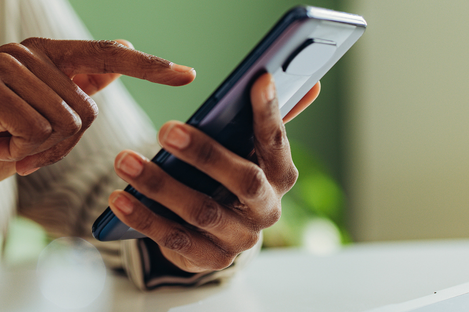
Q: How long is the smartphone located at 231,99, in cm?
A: It measures roughly 16.0 centimeters.
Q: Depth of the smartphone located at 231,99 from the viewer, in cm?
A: Roughly 35.9 centimeters.
